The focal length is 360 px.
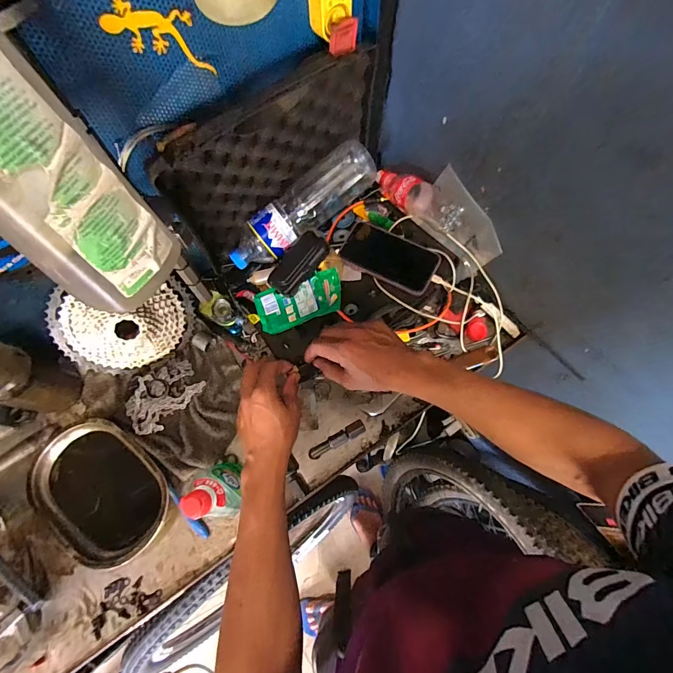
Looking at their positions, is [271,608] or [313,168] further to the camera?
[313,168]

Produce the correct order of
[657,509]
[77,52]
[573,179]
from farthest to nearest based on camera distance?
[573,179], [77,52], [657,509]

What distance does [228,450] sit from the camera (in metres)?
0.577

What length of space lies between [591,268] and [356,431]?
1.275ft

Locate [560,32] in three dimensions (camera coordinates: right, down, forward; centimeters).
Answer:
(21.1, -28.5, 34.1)

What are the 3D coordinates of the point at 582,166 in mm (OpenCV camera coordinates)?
(266, -184, 394)

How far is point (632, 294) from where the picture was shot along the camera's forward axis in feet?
1.406

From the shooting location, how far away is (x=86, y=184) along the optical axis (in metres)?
0.149

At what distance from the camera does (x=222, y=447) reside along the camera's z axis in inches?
22.75

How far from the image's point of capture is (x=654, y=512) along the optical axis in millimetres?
268

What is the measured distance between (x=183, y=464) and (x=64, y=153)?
0.521 meters

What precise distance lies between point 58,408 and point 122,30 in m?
0.535

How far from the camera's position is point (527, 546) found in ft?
2.400

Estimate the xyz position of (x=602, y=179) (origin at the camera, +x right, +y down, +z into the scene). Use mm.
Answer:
(280, -165, 382)

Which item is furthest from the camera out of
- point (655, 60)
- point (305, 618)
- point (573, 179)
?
point (305, 618)

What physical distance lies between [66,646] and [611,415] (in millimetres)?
852

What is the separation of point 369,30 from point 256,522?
0.622m

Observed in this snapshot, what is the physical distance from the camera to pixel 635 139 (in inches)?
13.14

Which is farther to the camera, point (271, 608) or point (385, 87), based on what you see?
point (385, 87)

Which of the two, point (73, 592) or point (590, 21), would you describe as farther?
point (73, 592)

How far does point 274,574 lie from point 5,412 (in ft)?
1.601

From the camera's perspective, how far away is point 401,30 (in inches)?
18.65

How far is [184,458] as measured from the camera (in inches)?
22.23
